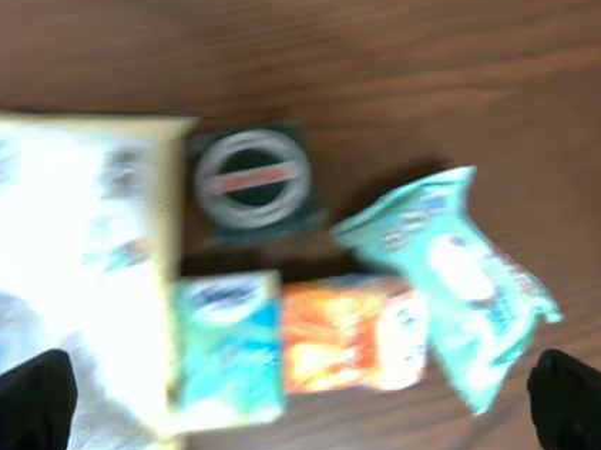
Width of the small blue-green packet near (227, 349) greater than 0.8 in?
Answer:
Yes
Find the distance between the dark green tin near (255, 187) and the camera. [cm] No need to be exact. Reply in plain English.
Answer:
The z-distance from the camera to the dark green tin near (255, 187) is 25 cm.
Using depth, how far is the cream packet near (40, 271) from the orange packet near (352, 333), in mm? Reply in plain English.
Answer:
As the crow flies, the cream packet near (40, 271) to the orange packet near (352, 333) is 154 mm.
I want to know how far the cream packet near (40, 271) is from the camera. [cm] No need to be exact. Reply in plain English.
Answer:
The cream packet near (40, 271) has a depth from the camera of 22 cm.
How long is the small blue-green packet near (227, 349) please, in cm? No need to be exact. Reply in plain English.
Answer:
The maximum extent of the small blue-green packet near (227, 349) is roughly 7 cm.
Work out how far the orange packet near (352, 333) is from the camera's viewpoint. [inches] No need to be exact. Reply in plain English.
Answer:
The orange packet near (352, 333) is at a depth of 9 in.
